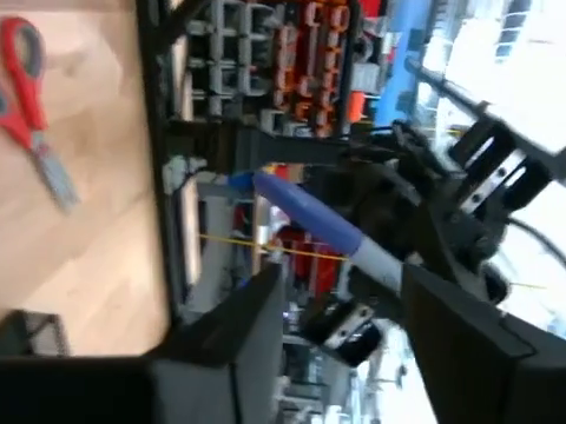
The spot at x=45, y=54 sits 34.8 cm from the camera.
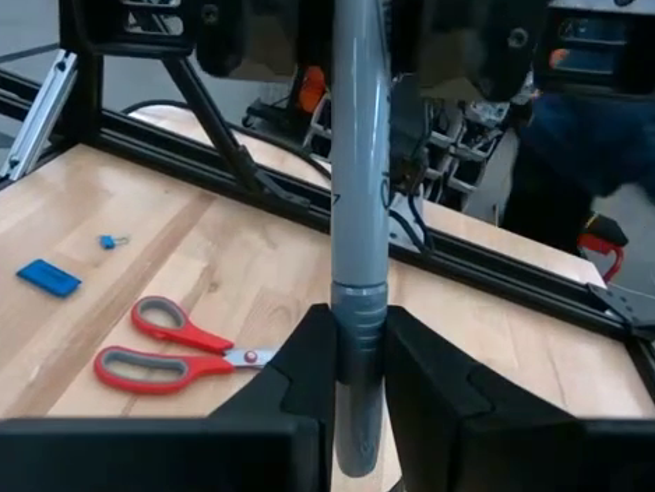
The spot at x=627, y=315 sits 57.4 cm from the camera.
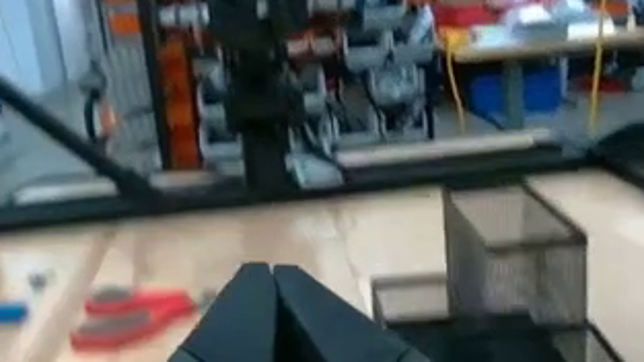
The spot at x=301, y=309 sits 8.7 cm from the camera.
